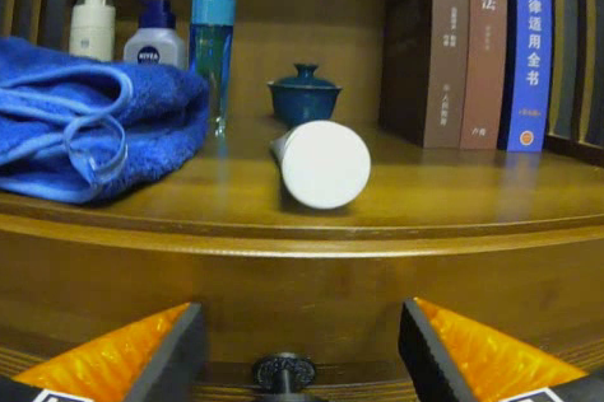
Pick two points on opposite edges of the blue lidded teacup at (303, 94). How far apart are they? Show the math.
Actual size ≈ 6.2 cm
Opposite edges: (272, 102), (336, 86)
Size in pixels = sqrt((336 - 272)^2 + (102 - 86)^2) = 66 px
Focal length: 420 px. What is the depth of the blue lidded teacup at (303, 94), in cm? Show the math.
Distance from the camera = focal length * actual size / size in pixels = 420 * 6.2 / 66 = 39.5 cm
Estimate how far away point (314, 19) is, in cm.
47.0
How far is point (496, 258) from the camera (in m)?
0.142
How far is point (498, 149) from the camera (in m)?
0.355
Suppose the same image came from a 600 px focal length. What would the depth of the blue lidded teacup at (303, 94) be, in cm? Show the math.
Distance from the camera = focal length * actual size / size in pixels = 600 * 6.2 / 66 = 56.4 cm
